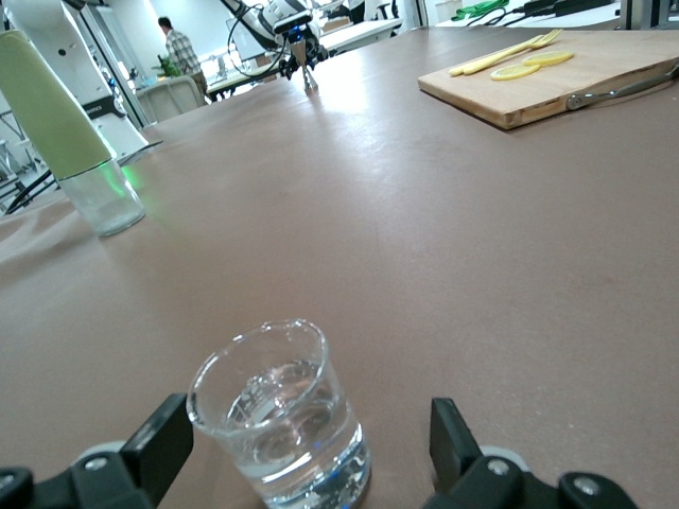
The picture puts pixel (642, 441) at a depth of 5 in.
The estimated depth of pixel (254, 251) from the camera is 14 in.
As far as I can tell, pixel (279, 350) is 6 in from the camera.
